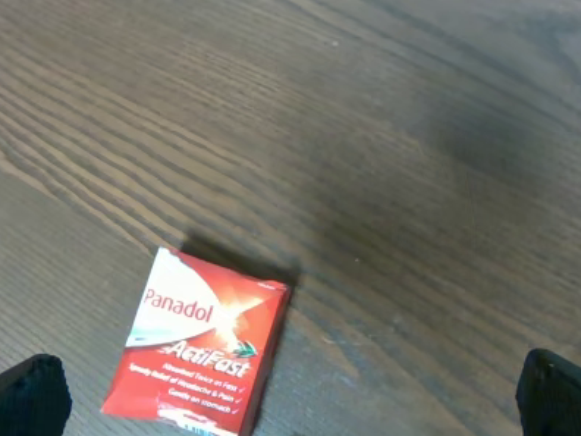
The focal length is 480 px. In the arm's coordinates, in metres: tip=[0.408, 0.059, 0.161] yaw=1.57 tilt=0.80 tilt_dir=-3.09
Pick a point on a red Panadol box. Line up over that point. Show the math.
Red Panadol box: at (191, 376)
Where the gripper would land: (293, 379)
Error right in the image ≈ -0.048 m
Error up in the image ≈ 0.001 m
Image right, in the arm's axes = (cos(yaw), sin(yaw)) = (cos(1.57), sin(1.57)) = (0.001, 1.000)
Image up, in the arm's axes = (-sin(yaw), cos(yaw)) = (-1.000, 0.001)
Move = error right × image right + error up × image up = -0.048 × (0.001, 1.000) + 0.001 × (-1.000, 0.001) = (-0.001, -0.048) m
Target = tip + move = (0.408, 0.059) + (-0.001, -0.048) = (0.407, 0.011) m
Distance to move = √((-0.001)² + (-0.048)²) = 0.048 m
Lined up before moving (within 0.02 m)? 0.048 ≥ 0.02, so no
